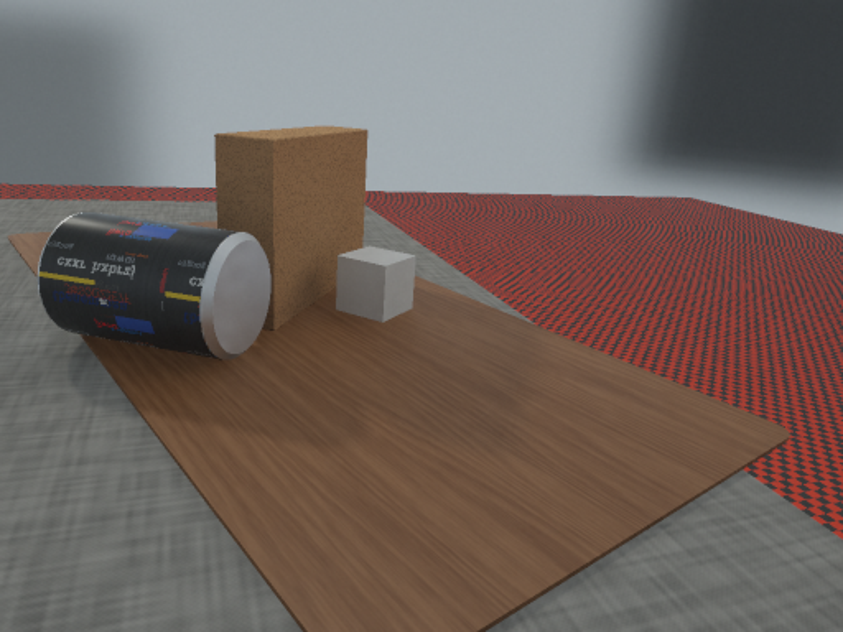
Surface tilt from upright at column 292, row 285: 0 deg
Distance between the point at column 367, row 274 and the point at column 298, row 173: 8.2cm
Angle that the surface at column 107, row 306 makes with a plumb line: 6 deg
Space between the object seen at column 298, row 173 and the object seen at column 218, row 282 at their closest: 0.7cm
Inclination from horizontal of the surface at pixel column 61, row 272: 72 deg
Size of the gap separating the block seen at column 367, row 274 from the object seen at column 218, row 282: 7.0cm
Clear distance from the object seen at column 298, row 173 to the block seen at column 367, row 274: 2.0cm
